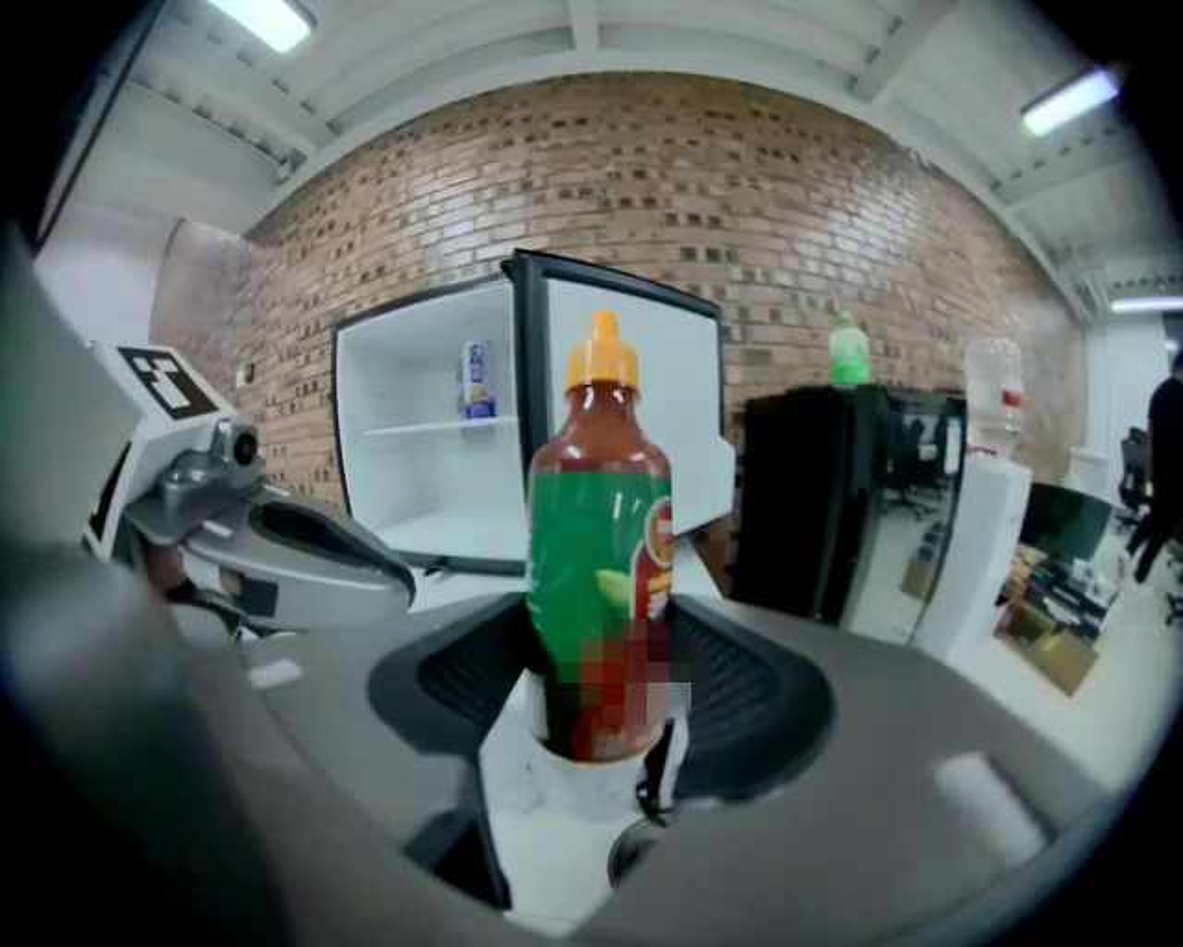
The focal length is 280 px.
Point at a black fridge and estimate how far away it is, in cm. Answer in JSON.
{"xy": [853, 474], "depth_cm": 33.5}
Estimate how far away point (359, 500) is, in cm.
45.5
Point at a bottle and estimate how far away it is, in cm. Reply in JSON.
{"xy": [601, 511], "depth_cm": 8.2}
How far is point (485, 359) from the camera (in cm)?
42.2
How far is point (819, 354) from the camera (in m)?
0.681
